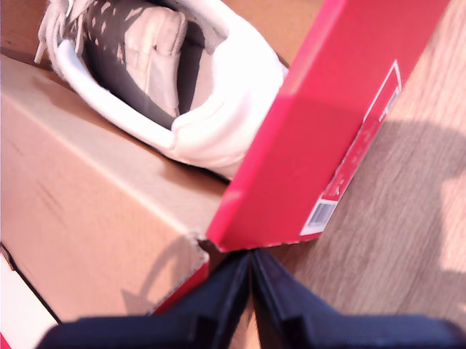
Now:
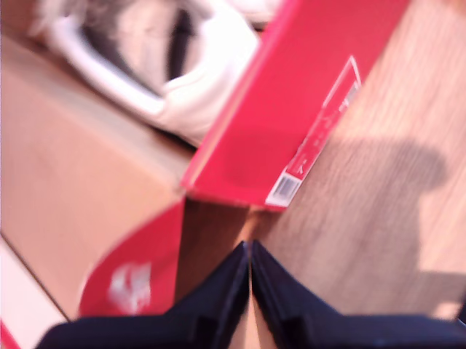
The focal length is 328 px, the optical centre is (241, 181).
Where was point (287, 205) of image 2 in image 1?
[323, 229]
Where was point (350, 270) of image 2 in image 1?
[406, 304]
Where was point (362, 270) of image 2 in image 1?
[421, 305]
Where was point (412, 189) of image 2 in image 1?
out of view
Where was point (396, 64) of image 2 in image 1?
[449, 62]
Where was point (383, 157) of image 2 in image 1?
[439, 172]
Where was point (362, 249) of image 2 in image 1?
[420, 280]
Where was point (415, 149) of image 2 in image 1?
out of view
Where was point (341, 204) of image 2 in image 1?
[391, 227]
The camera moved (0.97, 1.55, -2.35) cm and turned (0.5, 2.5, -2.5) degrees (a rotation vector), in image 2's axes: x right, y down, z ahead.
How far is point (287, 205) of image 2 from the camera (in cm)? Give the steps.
Match in image 1: (323, 229)
Lens distortion: small
Without the rotation = (323, 229) rotated by (-0.5, -2.5, 2.5) degrees = (306, 235)
Shift in y = 235 − 205 = 30 px
Pixels from centre = 235 − 181 = 54 px
Depth = (focal length × move down − pixels from centre × move ahead) ÷ shift = (328 × 1.55 − 54 × (-2.35)) ÷ 30 = (508.4 − (-126.9)) ÷ 30 = 635.3 ÷ 30 = 21.2 cm
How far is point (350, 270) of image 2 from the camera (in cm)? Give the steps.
Match in image 1: (406, 304)
Lens distortion: small
Without the rotation = (406, 304) rotated by (-0.5, -2.5, 2.5) degrees = (384, 311)
Shift in y = 311 − 270 = 41 px
Pixels from centre = 311 − 181 = 130 px
Depth = (focal length × move down − pixels from centre × move ahead) ÷ shift = (328 × 1.55 − 130 × (-2.35)) ÷ 41 = (508.4 − (-305.5)) ÷ 41 = 813.9 ÷ 41 = 19.9 cm
